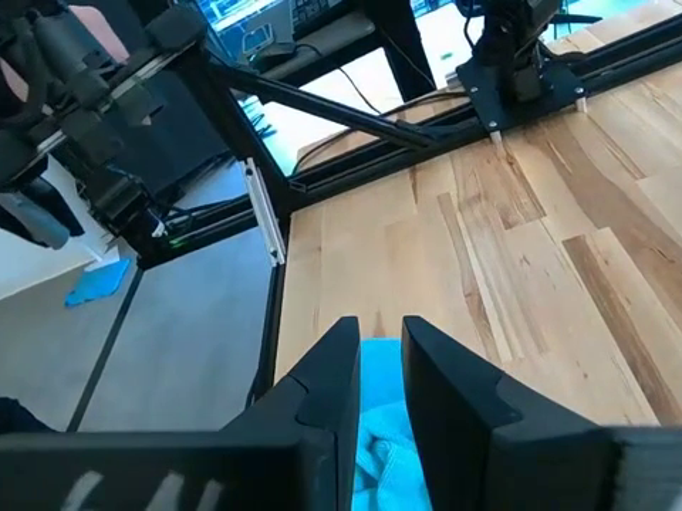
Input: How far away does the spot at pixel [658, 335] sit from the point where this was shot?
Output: Looks like 35.2 centimeters.
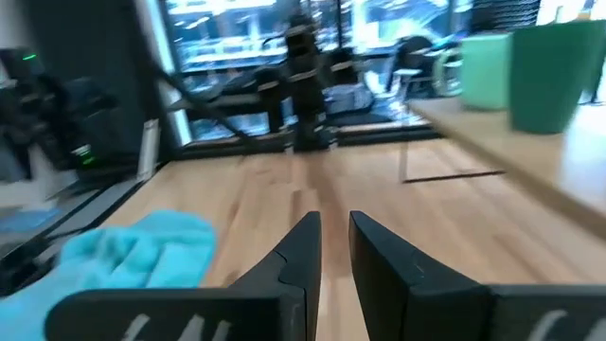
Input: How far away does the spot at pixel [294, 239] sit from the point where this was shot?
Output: Looks like 8.1 centimeters.
